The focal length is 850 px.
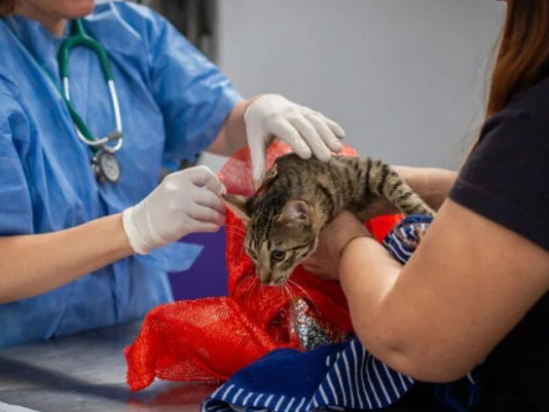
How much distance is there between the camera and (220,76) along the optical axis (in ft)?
6.25

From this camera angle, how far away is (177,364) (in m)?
1.23

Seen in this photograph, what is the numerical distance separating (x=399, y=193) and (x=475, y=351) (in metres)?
0.49

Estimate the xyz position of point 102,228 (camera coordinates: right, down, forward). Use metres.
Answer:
(-0.29, 0.04, 1.42)

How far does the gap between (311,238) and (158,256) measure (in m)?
0.63

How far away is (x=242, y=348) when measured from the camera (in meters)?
1.17

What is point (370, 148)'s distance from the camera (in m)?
2.96

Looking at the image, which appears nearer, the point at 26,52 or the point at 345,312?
the point at 345,312

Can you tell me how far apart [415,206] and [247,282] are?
27 cm

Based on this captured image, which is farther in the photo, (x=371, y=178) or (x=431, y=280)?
(x=371, y=178)

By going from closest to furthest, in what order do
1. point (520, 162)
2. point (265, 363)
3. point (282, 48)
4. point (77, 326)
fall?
point (520, 162), point (265, 363), point (77, 326), point (282, 48)

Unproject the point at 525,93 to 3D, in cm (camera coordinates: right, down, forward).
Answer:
(24, -11, 83)

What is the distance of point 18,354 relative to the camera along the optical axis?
145 centimetres

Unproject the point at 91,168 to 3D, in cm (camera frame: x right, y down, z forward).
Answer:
(-35, -7, 162)

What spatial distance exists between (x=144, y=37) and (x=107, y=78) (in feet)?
0.55

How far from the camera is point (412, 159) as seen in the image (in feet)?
9.84

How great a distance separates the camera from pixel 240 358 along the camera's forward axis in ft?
3.87

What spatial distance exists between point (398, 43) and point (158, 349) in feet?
6.46

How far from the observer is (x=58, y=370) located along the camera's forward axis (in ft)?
4.37

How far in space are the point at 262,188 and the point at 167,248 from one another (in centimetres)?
51

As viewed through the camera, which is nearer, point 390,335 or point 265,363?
point 390,335

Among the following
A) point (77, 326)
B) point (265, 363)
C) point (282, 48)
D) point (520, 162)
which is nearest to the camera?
point (520, 162)

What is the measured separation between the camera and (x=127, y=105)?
177cm
